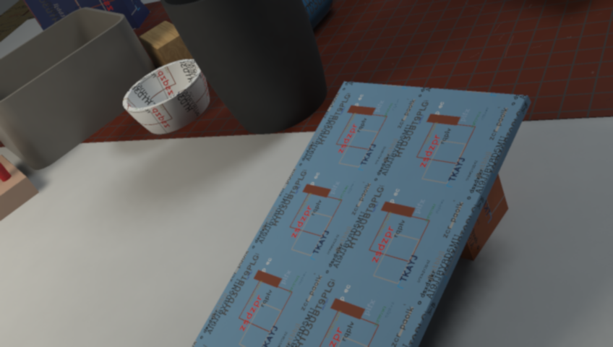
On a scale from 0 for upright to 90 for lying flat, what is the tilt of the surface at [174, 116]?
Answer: Roughly 15 deg
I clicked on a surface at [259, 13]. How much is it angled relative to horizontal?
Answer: Roughly 89 deg
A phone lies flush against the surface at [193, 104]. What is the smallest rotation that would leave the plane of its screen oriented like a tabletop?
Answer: Roughly 75 deg
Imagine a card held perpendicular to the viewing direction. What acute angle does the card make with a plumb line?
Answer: Roughly 34 deg
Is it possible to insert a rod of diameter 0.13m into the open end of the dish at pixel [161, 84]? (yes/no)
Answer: No
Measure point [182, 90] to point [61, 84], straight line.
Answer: Roughly 0.13m
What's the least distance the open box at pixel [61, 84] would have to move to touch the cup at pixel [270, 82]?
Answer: Roughly 0.14m
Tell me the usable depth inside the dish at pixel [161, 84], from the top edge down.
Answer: Roughly 0.03m
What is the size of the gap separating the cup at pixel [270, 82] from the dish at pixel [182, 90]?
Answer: Roughly 0.04m
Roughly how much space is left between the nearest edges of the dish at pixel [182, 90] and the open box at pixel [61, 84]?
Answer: Roughly 0.04m
